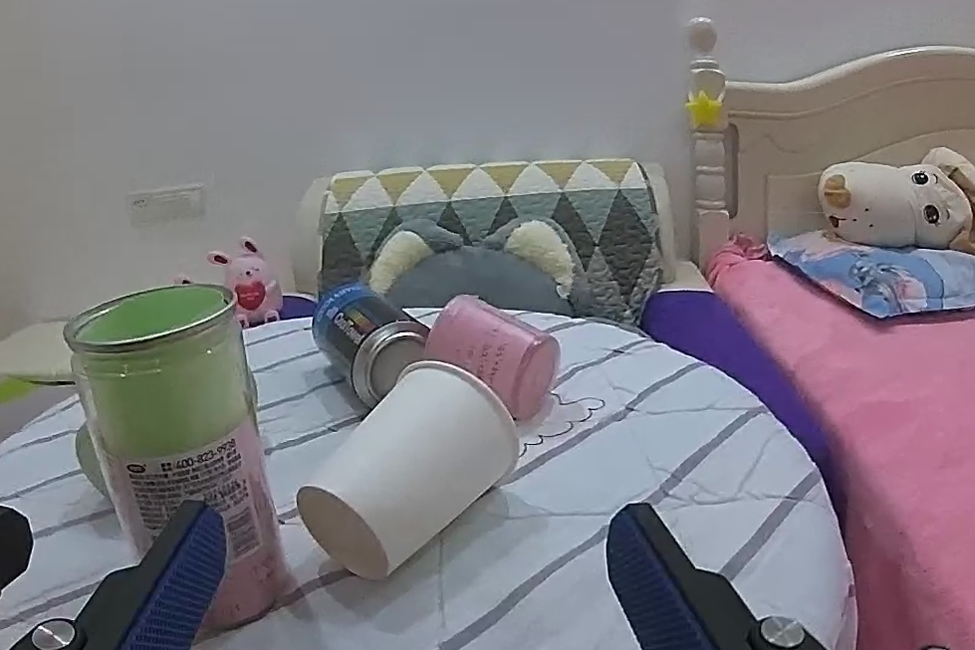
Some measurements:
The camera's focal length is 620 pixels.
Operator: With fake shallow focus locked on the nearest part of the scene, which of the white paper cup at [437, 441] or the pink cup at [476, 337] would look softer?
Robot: the pink cup
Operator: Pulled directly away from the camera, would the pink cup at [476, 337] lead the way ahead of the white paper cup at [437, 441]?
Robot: yes
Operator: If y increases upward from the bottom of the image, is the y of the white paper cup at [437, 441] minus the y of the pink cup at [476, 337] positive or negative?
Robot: negative
